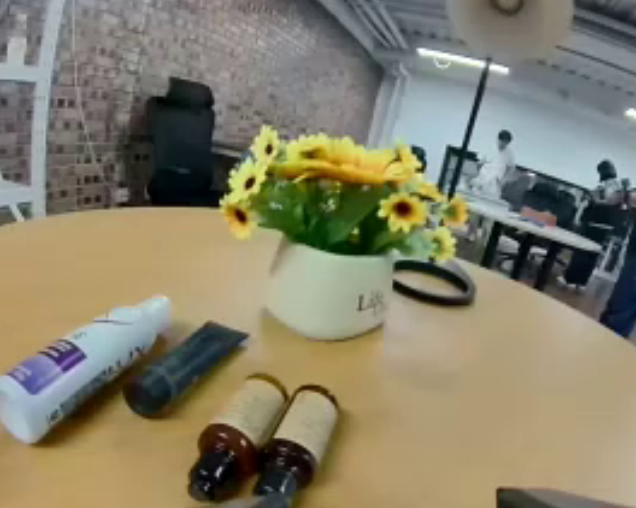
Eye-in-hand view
* **lens-to-surface at x=254, y=412 distance (mm):** 199
* **the surface at x=107, y=504 vs the surface at x=92, y=188 farther:** surface at x=92, y=188
* **est. distance the surface at x=107, y=504 to the surface at x=140, y=468 (mm):** 27
* **depth reading for the surface at x=218, y=25 (mm):** 2623
